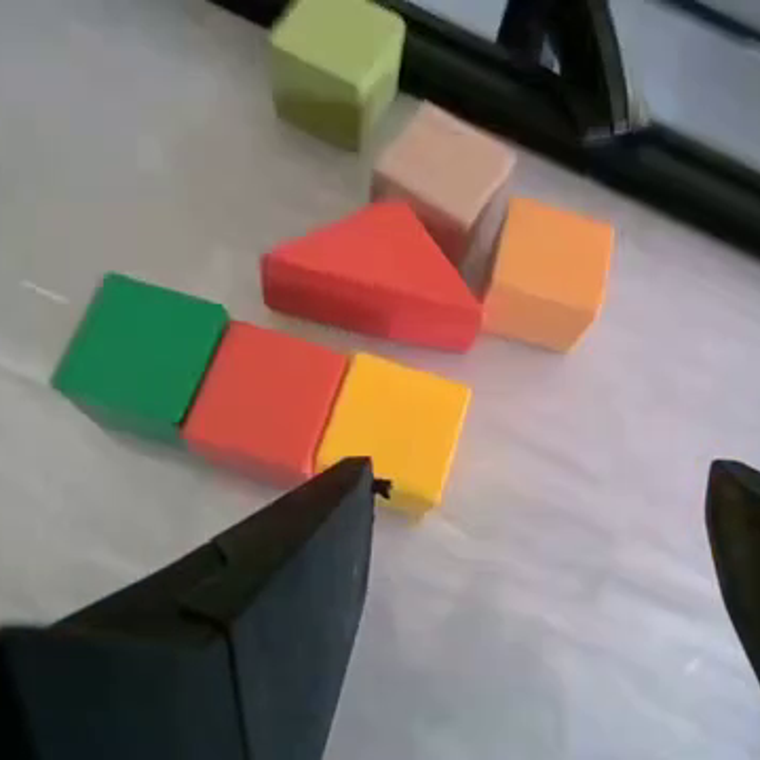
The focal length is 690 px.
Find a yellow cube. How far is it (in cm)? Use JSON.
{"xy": [397, 423], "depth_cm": 16.4}
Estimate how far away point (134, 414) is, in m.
0.156
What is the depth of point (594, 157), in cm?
22.3
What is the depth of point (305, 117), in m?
0.219
